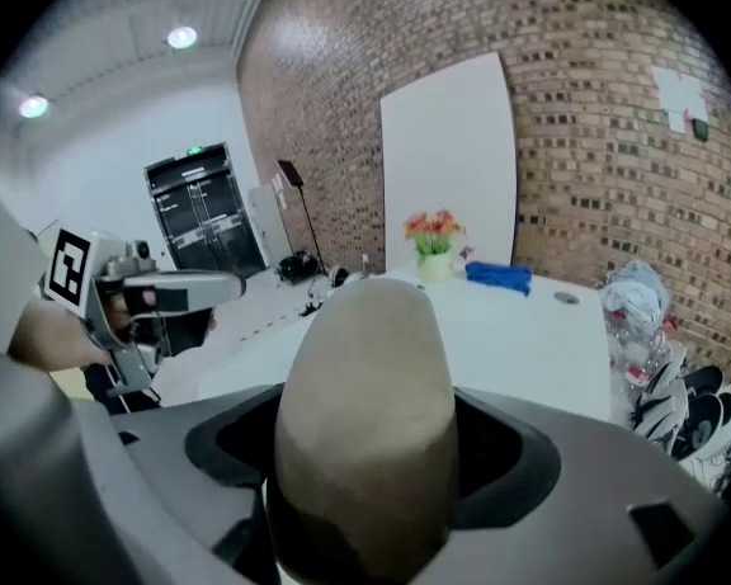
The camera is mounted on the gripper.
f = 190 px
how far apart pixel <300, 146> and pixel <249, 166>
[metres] Around 2.613 metres, point to point.
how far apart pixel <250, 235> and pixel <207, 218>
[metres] Around 1.083 metres, point to point.
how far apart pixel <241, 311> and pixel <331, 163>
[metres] Around 2.530 metres, point to point.
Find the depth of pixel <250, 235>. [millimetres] I'd say 4174 millimetres.
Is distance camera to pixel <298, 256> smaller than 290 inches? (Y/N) Y
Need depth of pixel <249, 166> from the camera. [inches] About 143.9 inches.
